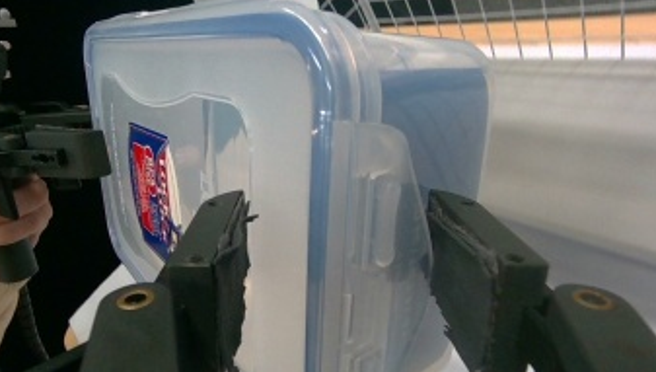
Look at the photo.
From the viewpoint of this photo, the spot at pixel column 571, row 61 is 35.9 cm away.
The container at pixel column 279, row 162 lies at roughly 9.1 cm from the camera.
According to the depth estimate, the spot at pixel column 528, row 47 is 39.4 cm from the camera.
